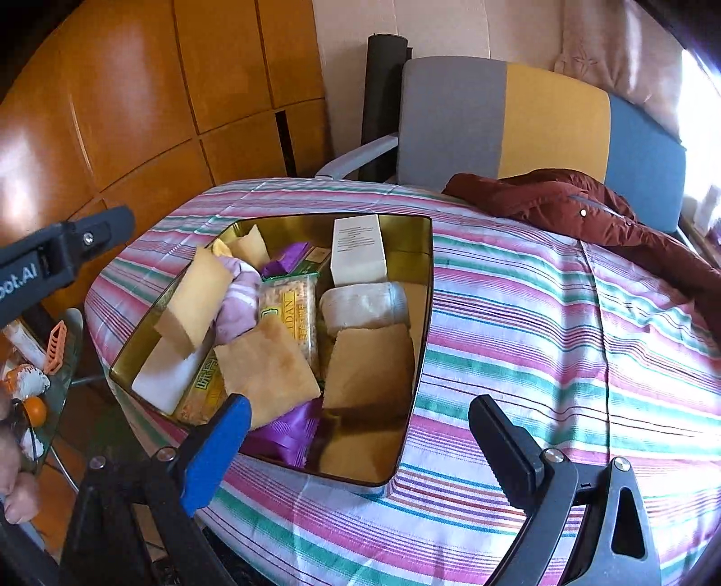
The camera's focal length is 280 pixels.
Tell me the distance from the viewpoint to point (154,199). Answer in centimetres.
The camera is 62.0 cm from point (154,199).

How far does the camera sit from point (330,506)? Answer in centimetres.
Estimated at 15.1 cm.

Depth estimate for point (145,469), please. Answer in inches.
The camera is 2.1 in from point (145,469).

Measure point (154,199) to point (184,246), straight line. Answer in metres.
I'd say 0.422 m.

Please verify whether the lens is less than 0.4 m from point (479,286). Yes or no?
Yes

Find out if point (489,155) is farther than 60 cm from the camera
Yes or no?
Yes

